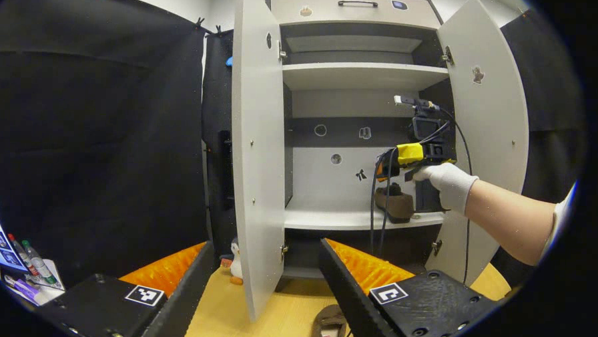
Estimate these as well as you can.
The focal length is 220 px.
1. The surface at x=190, y=121 is how far from the camera? (Unit: mm) Format: JSON
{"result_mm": 927}
2. The surface at x=414, y=261 is how far from the camera? (Unit: mm) Format: JSON
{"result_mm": 557}
3. The surface at x=280, y=75 is how far from the camera? (Unit: mm) Format: JSON
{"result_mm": 449}
